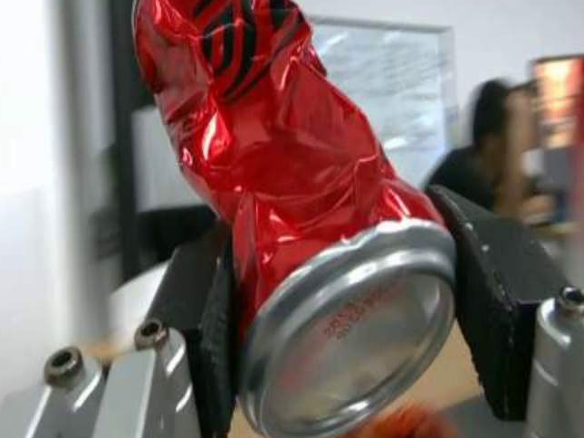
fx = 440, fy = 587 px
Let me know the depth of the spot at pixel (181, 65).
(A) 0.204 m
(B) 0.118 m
(B)
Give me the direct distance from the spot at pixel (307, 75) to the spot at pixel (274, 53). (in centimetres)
1.0 cm.
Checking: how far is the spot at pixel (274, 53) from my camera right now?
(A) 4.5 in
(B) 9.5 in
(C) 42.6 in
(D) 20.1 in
(A)
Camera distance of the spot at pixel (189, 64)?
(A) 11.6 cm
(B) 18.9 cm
(A)
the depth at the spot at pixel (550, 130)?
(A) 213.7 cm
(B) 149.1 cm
(B)
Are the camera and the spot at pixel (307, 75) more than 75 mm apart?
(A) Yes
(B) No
(A)
